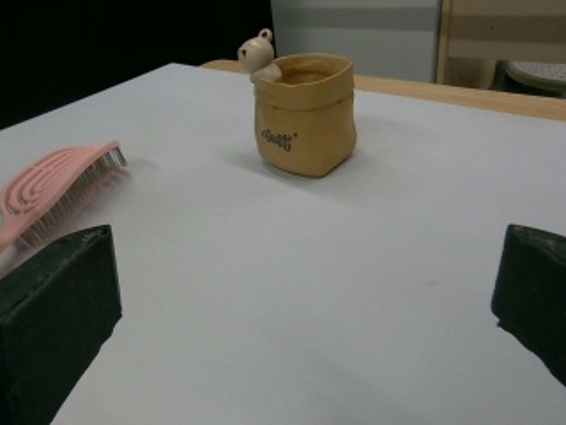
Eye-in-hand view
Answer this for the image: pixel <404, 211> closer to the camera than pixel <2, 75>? yes
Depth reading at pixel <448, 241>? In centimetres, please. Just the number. 23.1
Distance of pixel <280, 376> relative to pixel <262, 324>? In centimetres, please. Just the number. 3.1
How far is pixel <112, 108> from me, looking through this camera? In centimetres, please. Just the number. 52.6
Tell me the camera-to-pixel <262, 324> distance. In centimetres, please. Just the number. 20.0
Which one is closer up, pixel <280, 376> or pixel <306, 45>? pixel <280, 376>
